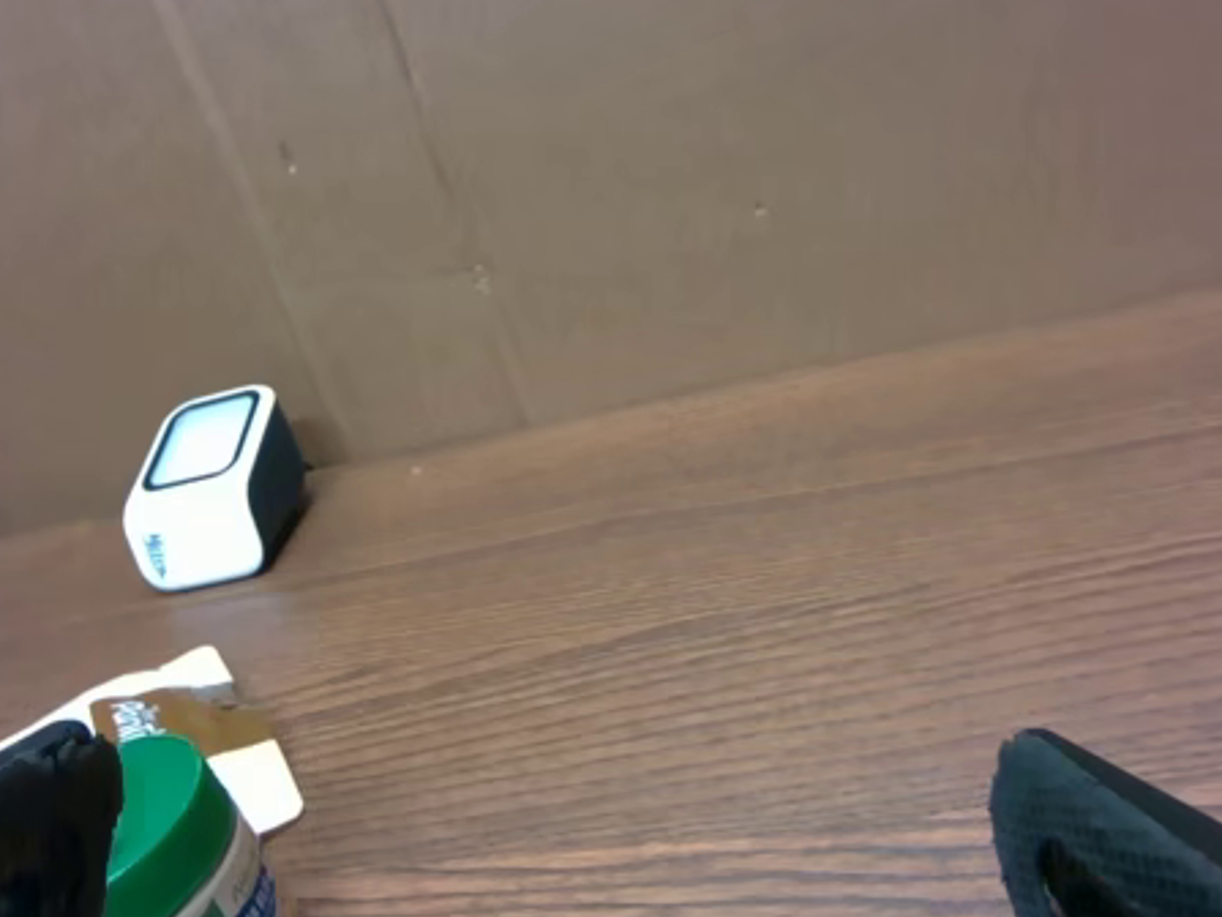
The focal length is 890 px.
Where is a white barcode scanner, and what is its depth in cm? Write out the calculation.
Position in the image: (214, 503)
Opposite edges: (122, 512), (302, 467)
Apparent span = sqrt((302 - 122)^2 + (512 - 467)^2) = 186 px
Actual span ≈ 11.9 cm
Depth = focal length * actual span / apparent span = 890 * 11.9 / 186 = 56.9 cm
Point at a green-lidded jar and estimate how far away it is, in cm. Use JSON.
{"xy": [189, 882], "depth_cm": 25.4}
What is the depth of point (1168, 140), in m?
0.517
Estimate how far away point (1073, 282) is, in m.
0.563
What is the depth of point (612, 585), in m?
0.446
